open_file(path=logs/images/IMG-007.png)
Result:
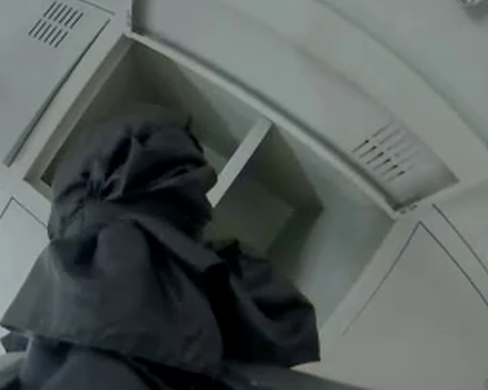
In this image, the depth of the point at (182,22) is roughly thirty centimetres.
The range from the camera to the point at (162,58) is thirty-nine centimetres.
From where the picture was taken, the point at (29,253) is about twenty-nine centimetres away.
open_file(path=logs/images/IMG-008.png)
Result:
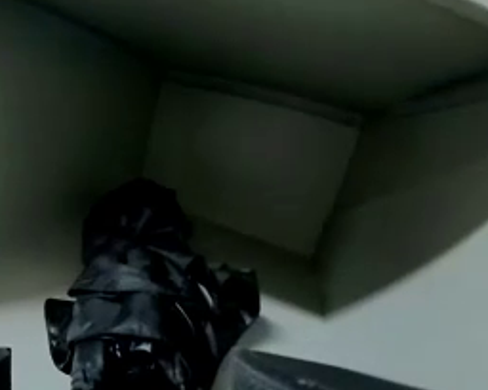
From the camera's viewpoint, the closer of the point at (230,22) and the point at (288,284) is the point at (230,22).
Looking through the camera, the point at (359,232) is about thirty centimetres away.
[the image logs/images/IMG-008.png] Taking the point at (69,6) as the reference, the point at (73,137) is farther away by eight centimetres.
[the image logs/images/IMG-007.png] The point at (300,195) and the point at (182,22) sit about forty-three centimetres from each other.
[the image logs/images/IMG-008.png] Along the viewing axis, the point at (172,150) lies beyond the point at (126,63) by fourteen centimetres.
